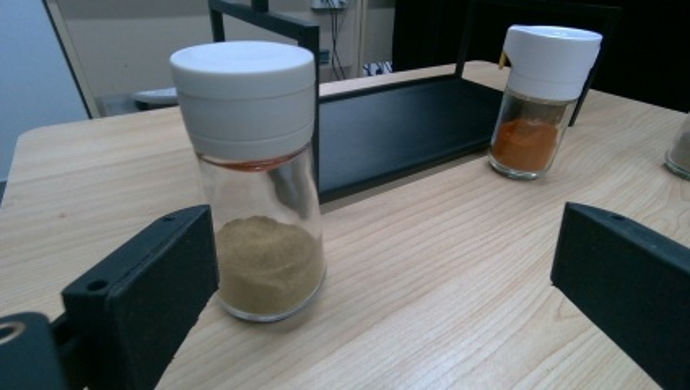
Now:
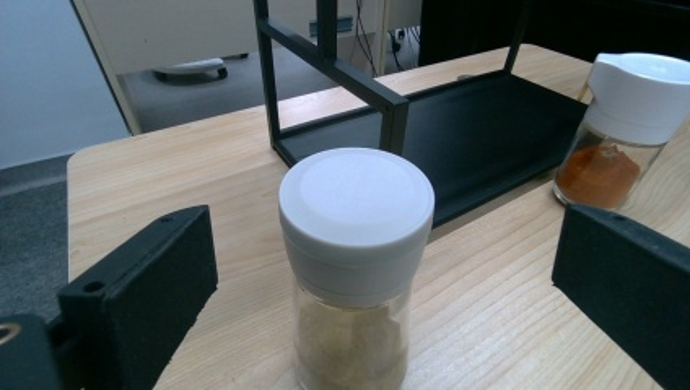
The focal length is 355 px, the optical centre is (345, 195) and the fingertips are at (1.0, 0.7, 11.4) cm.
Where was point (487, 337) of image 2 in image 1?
[410, 268]
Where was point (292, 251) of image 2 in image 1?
[183, 108]
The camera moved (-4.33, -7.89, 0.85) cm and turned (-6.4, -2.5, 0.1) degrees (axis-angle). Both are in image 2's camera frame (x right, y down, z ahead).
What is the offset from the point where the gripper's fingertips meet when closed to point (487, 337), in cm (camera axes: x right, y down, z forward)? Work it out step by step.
In image 1: (410, 268)
Lens distortion: small
Corrected for the turn = (410, 268) rotated by (6.4, 2.5, -0.1) degrees = (425, 228)
Shift in y = 228 - 337 = -109 px
Pixels from centre = 228 - 195 = 33 px
Depth = (focal length × move down - pixels from centre × move ahead) / shift = (355 × (-7.89) - 33 × 0.85) / (-109) = (-2800.95 - 28.05) / (-109) = -2829 / (-109) = 26.0 cm
Right of the camera = (x - centre x) × depth / focal length = (487 - 345) × 26.0 / 355 = 10.4 cm
Down from the camera = (y - centre y) × depth / focal length = (337 - 195) × 26.0 / 355 = 10.4 cm
From the fingertips = (right, down, depth) - fingertips = (10.4, 10.4, 26.0) - (1.0, 0.7, 11.4) = (9.4, 9.7, 14.6) cm
Would closing now pinch that exact spot? no
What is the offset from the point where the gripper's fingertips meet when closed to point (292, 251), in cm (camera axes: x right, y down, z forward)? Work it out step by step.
In image 1: (183, 108)
Lens distortion: small
Corrected for the turn = (183, 108) rotated by (6.4, 2.5, -0.1) degrees = (196, 67)
Shift in y = 67 - 251 = -184 px
Pixels from centre = 67 - 195 = -128 px
Depth = (focal length × move down - pixels from centre × move ahead) / shift = (355 × (-7.89) - (-128) × 0.85) / (-184) = (-2800.95 - (-108.8)) / (-184) = -2692.15 / (-184) = 14.6 cm
Right of the camera = (x - centre x) × depth / focal length = (292 - 345) × 14.6 / 355 = -2.2 cm
Down from the camera = (y - centre y) × depth / focal length = (251 - 195) × 14.6 / 355 = 2.3 cm
From the fingertips = (right, down, depth) - fingertips = (-2.2, 2.3, 14.6) - (1.0, 0.7, 11.4) = (-3.2, 1.6, 3.2) cm
Would closing now pinch that exact spot? no
